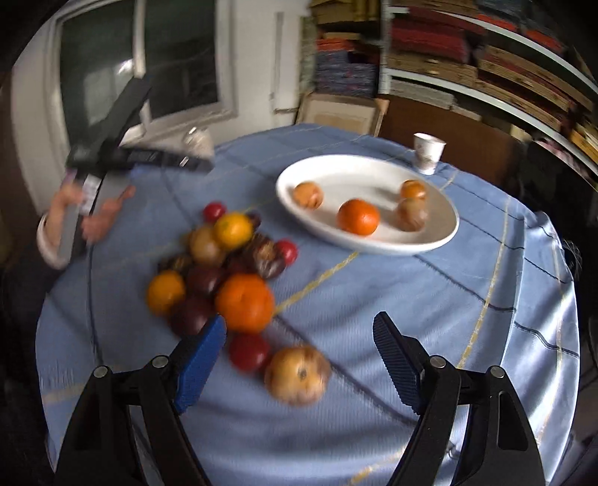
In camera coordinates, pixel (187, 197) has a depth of 35.4 cm.
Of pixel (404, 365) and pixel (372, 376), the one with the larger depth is pixel (372, 376).
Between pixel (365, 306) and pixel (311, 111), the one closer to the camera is pixel (365, 306).
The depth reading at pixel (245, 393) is 14.1 cm.
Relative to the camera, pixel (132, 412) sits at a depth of 10.8 cm.
